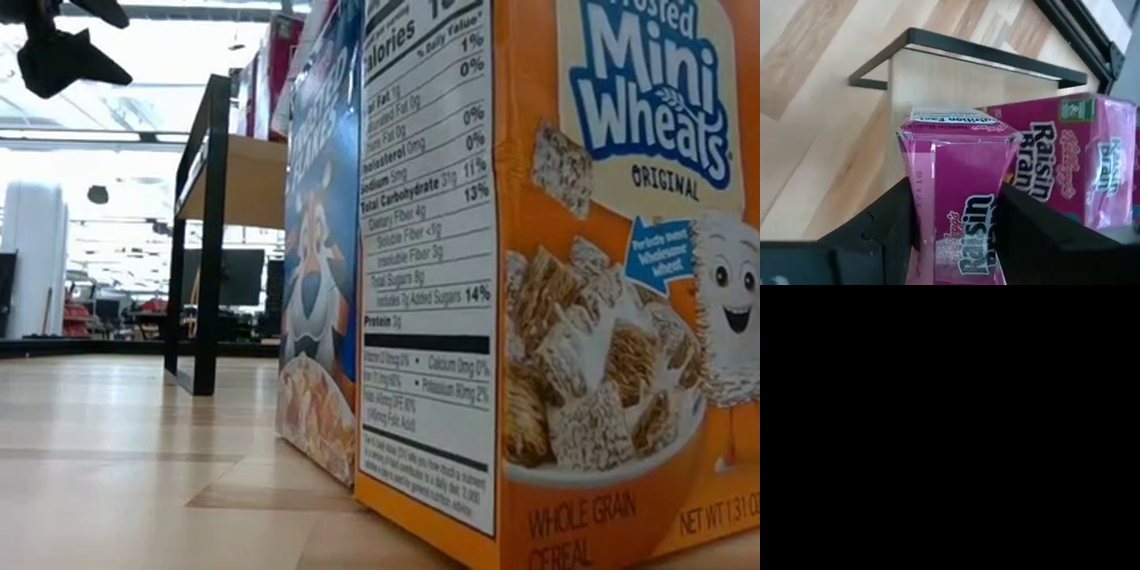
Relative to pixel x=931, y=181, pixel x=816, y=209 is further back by 217 millimetres.
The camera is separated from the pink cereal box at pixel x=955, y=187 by 86 millimetres.
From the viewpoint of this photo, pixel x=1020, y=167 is 165 millimetres away.
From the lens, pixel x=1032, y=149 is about 161 millimetres away.
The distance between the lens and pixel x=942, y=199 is 86 millimetres.
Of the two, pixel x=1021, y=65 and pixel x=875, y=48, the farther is pixel x=875, y=48.
